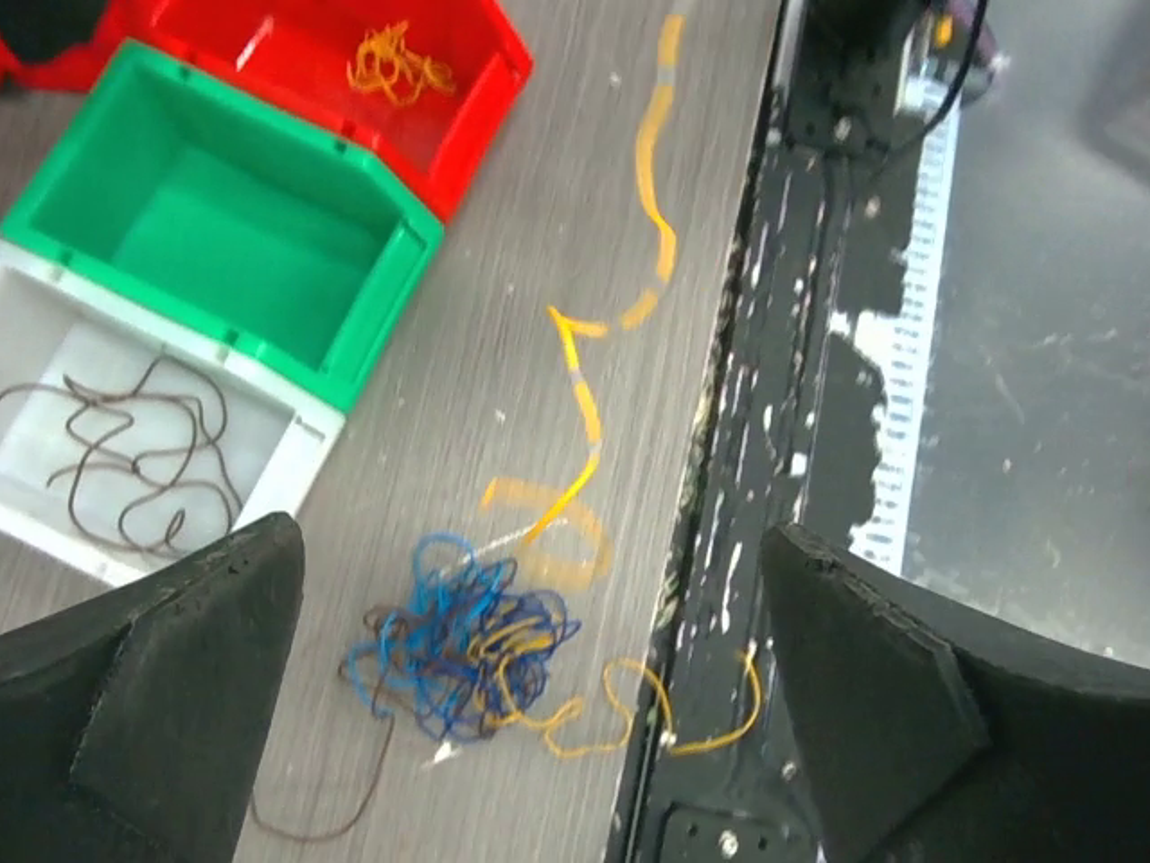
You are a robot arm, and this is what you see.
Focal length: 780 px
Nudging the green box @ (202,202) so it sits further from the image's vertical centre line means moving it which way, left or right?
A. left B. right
A
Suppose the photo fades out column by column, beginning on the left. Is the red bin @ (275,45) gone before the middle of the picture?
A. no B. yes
B
